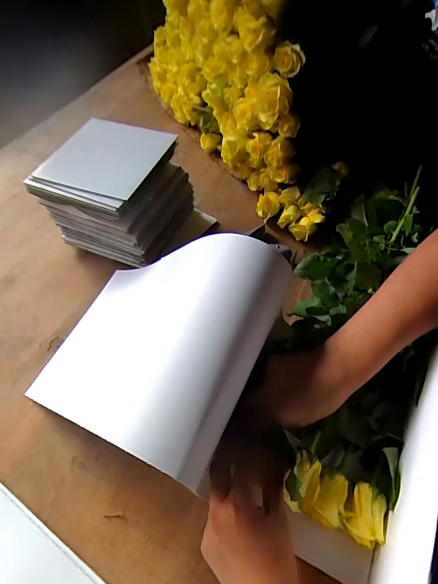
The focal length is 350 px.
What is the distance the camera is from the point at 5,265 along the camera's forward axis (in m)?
0.563

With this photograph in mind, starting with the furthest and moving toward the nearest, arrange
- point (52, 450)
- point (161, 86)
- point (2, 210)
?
1. point (161, 86)
2. point (2, 210)
3. point (52, 450)

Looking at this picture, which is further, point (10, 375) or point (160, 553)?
point (10, 375)

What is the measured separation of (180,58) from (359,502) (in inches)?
32.98

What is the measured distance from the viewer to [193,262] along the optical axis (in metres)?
0.375

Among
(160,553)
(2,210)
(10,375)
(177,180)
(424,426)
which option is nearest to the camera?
(424,426)

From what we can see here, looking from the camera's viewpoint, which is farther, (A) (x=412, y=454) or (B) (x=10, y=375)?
(B) (x=10, y=375)

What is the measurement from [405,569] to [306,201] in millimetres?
477

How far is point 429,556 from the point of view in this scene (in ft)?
0.711

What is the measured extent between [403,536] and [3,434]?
1.375 ft

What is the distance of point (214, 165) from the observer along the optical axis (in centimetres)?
70.5

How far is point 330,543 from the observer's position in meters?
0.313

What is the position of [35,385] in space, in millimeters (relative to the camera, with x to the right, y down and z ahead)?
(-232, 118, 444)

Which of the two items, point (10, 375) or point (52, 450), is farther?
point (10, 375)

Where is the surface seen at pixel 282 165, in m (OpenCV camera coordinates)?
(0.103, -0.205, 0.571)

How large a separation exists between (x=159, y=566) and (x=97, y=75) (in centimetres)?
123.5

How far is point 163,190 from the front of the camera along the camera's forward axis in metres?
0.555

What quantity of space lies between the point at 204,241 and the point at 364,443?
0.251m

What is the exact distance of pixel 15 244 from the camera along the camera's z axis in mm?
599

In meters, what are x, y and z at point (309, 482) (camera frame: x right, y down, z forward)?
(0.079, 0.167, 0.308)

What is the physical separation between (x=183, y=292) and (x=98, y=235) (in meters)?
0.227

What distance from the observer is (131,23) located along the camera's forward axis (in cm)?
88.3

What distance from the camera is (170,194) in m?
0.569
